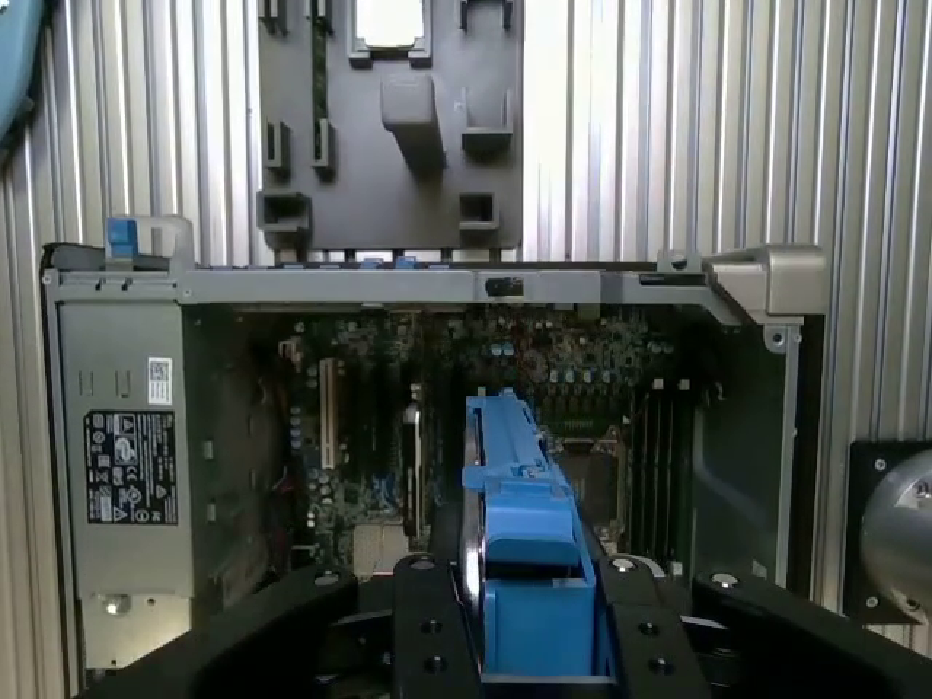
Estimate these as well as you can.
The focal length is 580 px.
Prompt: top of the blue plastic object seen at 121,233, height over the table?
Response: 16 cm

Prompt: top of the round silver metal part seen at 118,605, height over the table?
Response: 17 cm

